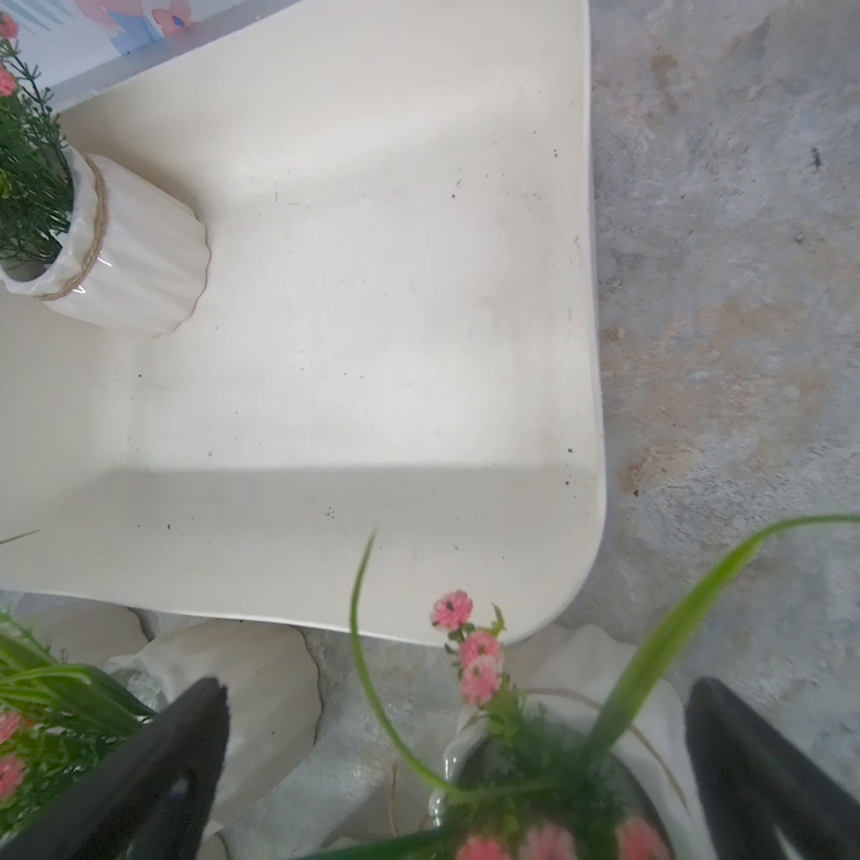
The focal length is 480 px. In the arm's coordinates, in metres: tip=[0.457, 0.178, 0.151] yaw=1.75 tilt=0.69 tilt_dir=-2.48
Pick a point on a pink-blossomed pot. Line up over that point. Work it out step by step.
Pink-blossomed pot: pixel (142, 284)
Where the gripper would land: (489, 682)
Gap right in the image ~ -0.244 m
Gap up in the image ~ 0.157 m
Image right, in the arm's axes = (cos(yaw), sin(yaw)) = (cos(1.75), sin(1.75)) = (-0.178, 0.984)
Image up, in the arm's axes = (-sin(yaw), cos(yaw)) = (-0.984, -0.178)
Move = gap right * image right + gap up * image up = -0.244 * (-0.178, 0.984) + 0.157 * (-0.984, -0.178) = (-0.111, -0.268) m
Goal = tip + move = (0.457, 0.178) + (-0.111, -0.268) = (0.346, -0.090) m
Length of the move = sqrt((-0.111)**2 + (-0.268)**2) = 0.290 m
Lined up to begin with (within 0.02 m)? 0.290 >= 0.02, so no
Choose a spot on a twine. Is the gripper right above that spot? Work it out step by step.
Twine: pixel (99, 183)
Where the gripper would land: (489, 682)
Gap right in the image ~ -0.232 m
Gap up in the image ~ 0.193 m
Image right, in the arm's axes = (cos(yaw), sin(yaw)) = (cos(1.75), sin(1.75)) = (-0.178, 0.984)
Image up, in the arm's axes = (-sin(yaw), cos(yaw)) = (-0.984, -0.178)
Move = gap right * image right + gap up * image up = -0.232 * (-0.178, 0.984) + 0.193 * (-0.984, -0.178) = (-0.149, -0.263) m
Goal = tip + move = (0.457, 0.178) + (-0.149, -0.263) = (0.308, -0.085) m
Length of the move = sqrt((-0.149)**2 + (-0.263)**2) = 0.302 m
Lined up (within 0.02 m)? 0.302 >= 0.02, so no
